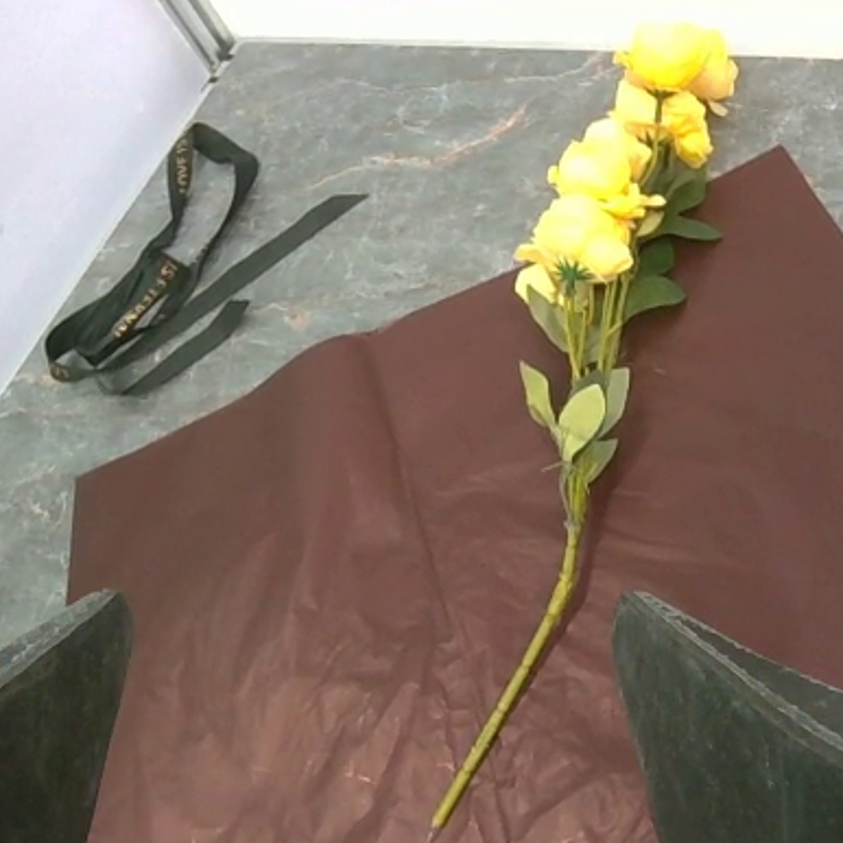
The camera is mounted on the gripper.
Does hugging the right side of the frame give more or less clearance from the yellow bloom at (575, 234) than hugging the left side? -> less
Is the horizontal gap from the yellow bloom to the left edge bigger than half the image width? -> yes
